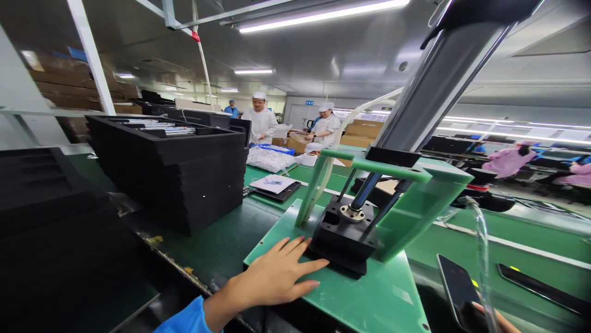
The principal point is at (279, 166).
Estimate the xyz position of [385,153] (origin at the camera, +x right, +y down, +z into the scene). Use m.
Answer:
(0.155, -0.026, 0.211)

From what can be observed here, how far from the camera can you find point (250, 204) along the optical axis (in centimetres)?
60.6

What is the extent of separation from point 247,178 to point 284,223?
0.485 metres

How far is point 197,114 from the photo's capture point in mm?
1020

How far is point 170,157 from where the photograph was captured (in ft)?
0.925

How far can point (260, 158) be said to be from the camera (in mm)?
1012

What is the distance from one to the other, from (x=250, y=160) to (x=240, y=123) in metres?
0.452

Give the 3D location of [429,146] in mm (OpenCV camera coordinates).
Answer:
(5349, -979, 5126)

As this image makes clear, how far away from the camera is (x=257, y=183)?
0.744 meters

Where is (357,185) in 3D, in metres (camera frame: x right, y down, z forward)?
(0.453, 0.143, 0.836)

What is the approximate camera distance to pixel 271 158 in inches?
39.58

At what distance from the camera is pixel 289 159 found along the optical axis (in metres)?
1.099

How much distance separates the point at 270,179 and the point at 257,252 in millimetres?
532

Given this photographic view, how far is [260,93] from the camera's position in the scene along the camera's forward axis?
5.307 ft

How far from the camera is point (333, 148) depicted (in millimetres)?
285
